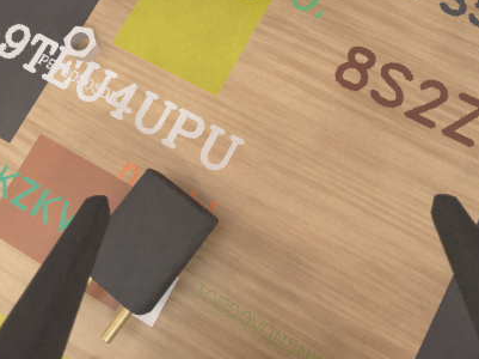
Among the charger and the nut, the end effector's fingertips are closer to the charger.
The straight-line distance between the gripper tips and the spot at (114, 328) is 3.9in.
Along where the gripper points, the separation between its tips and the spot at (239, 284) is 1.6in.
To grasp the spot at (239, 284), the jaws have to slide left.
